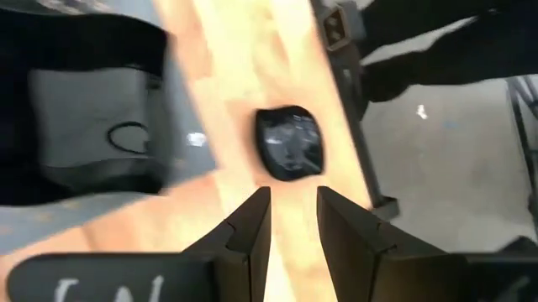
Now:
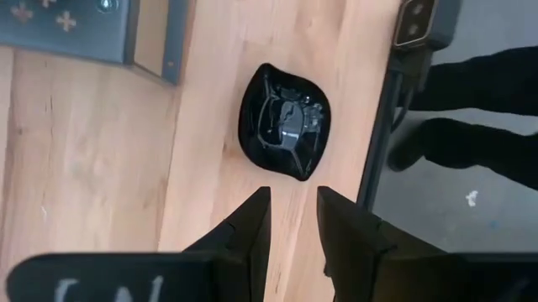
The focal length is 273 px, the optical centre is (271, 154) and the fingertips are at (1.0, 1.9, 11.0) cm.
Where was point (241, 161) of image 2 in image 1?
[273, 185]
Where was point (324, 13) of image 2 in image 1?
[270, 53]
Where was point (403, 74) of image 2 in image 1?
[346, 66]
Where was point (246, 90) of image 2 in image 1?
[255, 136]
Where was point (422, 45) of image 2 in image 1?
[347, 43]
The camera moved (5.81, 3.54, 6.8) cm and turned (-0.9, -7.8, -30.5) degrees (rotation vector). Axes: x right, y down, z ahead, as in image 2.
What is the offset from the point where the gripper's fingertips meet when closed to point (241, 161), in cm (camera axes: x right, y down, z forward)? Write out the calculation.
In image 1: (273, 185)
Lens distortion: small
Corrected for the turn = (273, 185) rotated by (0.9, 7.8, 30.5) degrees = (294, 187)
Parallax in x = 294 − 241 = 53 px
Pixels from centre = 294 − 271 = 23 px
Depth = (focal length × move right − pixels from centre × move ahead) ÷ parallax = (273 × 5.81 − 23 × 6.8) ÷ 53 = (1586.13 − 156.4) ÷ 53 = 1429.73 ÷ 53 = 27.0 cm
Right of the camera = (x − centre x) × depth ÷ focal length = (241 − 271) × 27.0 ÷ 273 = -3.0 cm
Down from the camera = (y − centre y) × depth ÷ focal length = (161 − 154) × 27.0 ÷ 273 = 0.7 cm
Offset = (right, down, depth) − fingertips = (-3.0, 0.7, 27.0) − (1.0, 1.9, 11.0) = (-4.0, -1.2, 16.0) cm
Between the fingers? no
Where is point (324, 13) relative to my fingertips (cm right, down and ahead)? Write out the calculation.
In image 1: (270, 53)
Lens distortion: small
Corrected for the turn = (270, 53) rotated by (0.9, 7.8, 30.5) degrees = (360, 70)
Parallax in y = 70 − 13 = 57 px
Pixels from centre = 70 − 154 = -84 px
Depth = (focal length × move down − pixels from centre × move ahead) ÷ parallax = (273 × 3.54 − (-84) × 6.8) ÷ 57 = (966.42 − (-571.2)) ÷ 57 = 1537.62 ÷ 57 = 27.0 cm
Right of the camera = (x − centre x) × depth ÷ focal length = (324 − 271) × 27.0 ÷ 273 = 5.2 cm
Down from the camera = (y − centre y) × depth ÷ focal length = (13 − 154) × 27.0 ÷ 273 = -13.9 cm
Offset = (right, down, depth) − fingertips = (5.2, -13.9, 27.0) − (1.0, 1.9, 11.0) = (4.2, -15.8, 16.0) cm
Between the fingers? no
